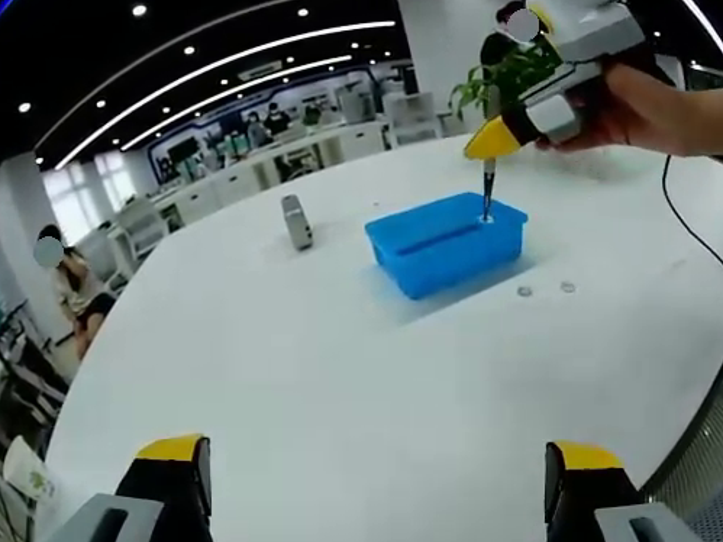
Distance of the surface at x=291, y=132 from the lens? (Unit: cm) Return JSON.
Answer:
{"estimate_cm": 449.5}
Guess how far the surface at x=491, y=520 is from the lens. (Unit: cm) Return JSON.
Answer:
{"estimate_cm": 12.1}
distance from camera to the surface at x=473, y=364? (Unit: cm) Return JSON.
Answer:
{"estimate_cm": 22.8}
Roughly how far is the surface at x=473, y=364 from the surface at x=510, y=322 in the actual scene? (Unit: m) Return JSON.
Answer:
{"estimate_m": 0.061}
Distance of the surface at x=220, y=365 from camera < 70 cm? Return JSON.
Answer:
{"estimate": true}
